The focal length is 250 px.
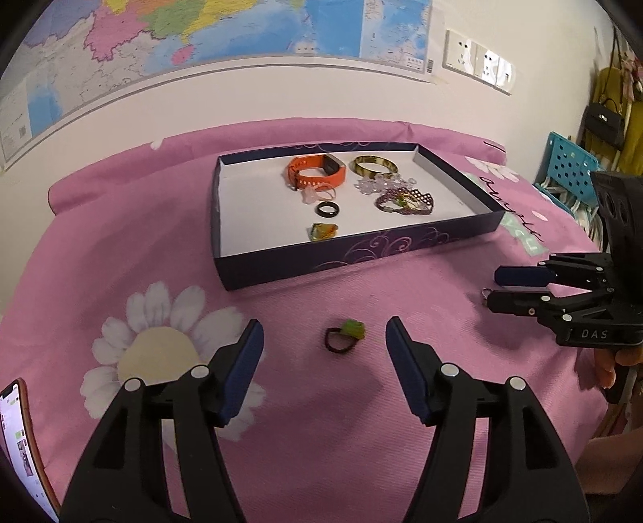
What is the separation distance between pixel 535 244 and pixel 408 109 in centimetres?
32.6

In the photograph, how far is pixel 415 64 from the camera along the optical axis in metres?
0.321

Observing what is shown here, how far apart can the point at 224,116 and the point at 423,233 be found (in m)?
0.334

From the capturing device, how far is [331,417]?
0.365 feet

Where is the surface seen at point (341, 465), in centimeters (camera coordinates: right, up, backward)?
(0.9, -10.3, -9.1)

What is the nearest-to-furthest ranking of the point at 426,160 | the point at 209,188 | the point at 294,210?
1. the point at 294,210
2. the point at 209,188
3. the point at 426,160

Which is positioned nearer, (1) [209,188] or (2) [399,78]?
(1) [209,188]

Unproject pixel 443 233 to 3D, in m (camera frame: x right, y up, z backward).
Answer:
(0.107, 0.023, -0.204)

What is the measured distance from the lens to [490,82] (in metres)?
0.354

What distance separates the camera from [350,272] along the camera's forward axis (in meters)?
0.185

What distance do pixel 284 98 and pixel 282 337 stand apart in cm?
35.2

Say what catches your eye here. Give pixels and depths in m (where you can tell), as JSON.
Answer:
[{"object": "black ring", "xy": [328, 209]}, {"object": "green stone", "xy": [345, 336], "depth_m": 0.147}, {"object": "bangle", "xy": [375, 163]}, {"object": "dark blue box", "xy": [361, 257], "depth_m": 0.188}, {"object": "orange watch", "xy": [317, 171]}, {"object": "blue crate", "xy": [570, 160]}]

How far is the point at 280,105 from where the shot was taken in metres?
0.331

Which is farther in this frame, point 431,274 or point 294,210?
point 294,210

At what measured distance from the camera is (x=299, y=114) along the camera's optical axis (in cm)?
35.2

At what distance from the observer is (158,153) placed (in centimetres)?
29.2

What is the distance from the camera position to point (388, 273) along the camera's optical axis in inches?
7.38

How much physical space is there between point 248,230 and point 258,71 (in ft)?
0.878
